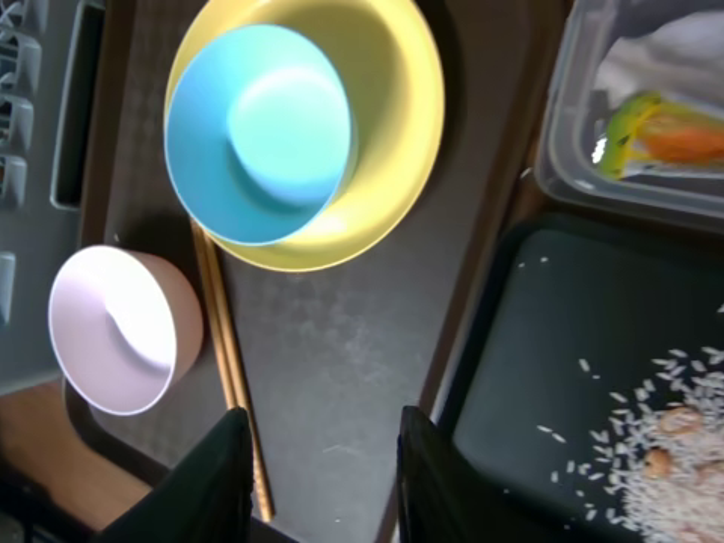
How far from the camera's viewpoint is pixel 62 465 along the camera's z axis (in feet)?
1.397

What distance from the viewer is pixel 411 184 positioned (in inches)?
10.95

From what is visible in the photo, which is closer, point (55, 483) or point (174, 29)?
point (174, 29)

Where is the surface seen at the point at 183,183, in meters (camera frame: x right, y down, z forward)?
(-0.109, -0.054, 0.288)

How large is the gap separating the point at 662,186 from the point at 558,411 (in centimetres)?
12.8

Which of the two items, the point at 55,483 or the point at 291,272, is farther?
the point at 55,483

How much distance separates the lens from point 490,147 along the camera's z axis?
274 mm

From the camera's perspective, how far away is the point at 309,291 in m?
0.322

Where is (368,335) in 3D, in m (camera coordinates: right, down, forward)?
(0.004, 0.041, 0.313)

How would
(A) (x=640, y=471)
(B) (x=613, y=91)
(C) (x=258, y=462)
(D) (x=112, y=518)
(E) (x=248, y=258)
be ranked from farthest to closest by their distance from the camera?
(D) (x=112, y=518), (E) (x=248, y=258), (A) (x=640, y=471), (B) (x=613, y=91), (C) (x=258, y=462)

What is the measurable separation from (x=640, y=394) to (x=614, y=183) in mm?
111

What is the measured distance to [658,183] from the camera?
0.793ft

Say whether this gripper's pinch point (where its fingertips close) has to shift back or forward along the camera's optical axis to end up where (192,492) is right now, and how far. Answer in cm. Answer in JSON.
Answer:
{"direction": "back", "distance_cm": 3.6}

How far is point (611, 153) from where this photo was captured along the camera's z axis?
24.4cm

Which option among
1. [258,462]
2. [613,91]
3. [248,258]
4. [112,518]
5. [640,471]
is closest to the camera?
[258,462]

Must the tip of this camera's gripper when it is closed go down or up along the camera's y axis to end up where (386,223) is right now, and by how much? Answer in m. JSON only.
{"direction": "up", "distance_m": 0.062}

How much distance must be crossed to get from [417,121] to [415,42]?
1.64 inches

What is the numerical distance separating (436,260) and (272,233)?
0.098 metres

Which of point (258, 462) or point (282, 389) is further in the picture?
point (282, 389)

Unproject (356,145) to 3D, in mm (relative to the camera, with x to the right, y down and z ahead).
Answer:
(-3, -68, 267)

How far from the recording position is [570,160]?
256 millimetres

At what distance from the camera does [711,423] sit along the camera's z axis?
0.258m

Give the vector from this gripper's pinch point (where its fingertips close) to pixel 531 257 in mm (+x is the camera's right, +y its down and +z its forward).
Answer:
(100, -42, 181)

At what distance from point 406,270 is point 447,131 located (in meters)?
0.083

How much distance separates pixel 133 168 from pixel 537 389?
0.315 m

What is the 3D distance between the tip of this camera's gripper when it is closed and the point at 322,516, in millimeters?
283

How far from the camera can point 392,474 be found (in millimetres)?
78
